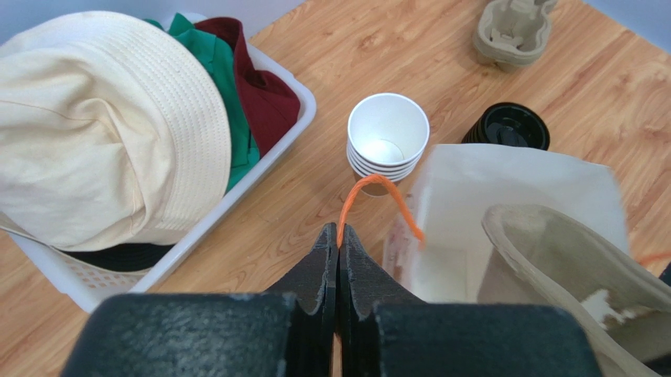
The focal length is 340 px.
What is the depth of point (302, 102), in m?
0.43
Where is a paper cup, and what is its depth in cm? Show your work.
Position in the image: (388, 124)
Opposite edges: (347, 130), (429, 130)
Span in the image = 429 - 347 = 82 px
Physical span: about 8.9 cm
Depth = focal length * physical span / span in the image = 340 * 8.9 / 82 = 36.9 cm
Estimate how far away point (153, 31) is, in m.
0.34
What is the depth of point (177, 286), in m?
0.45
